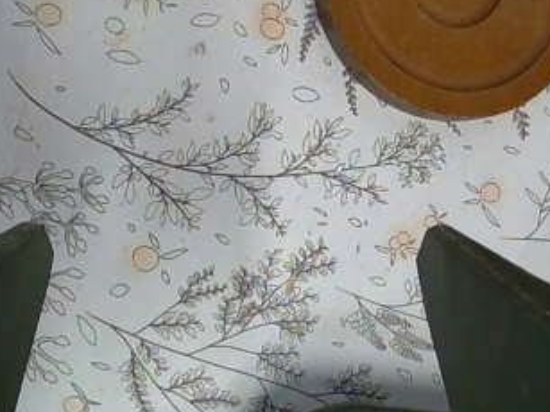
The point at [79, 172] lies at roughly 9.2 in from the camera.
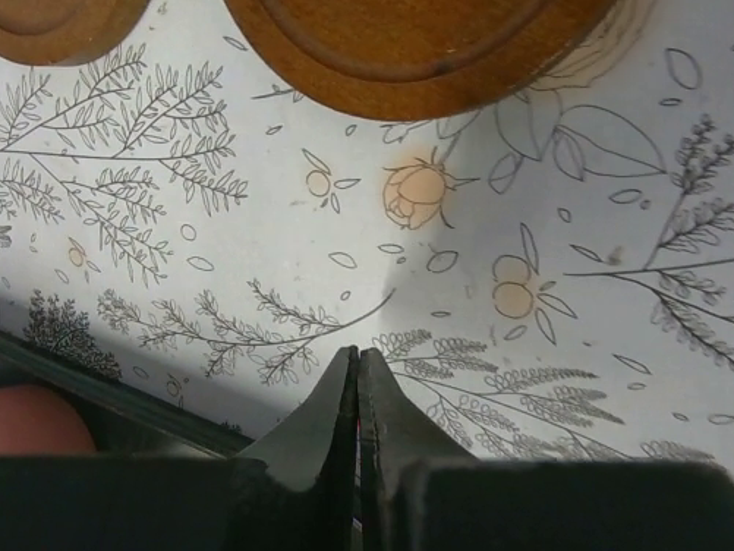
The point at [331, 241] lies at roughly 6.7 in from the camera.
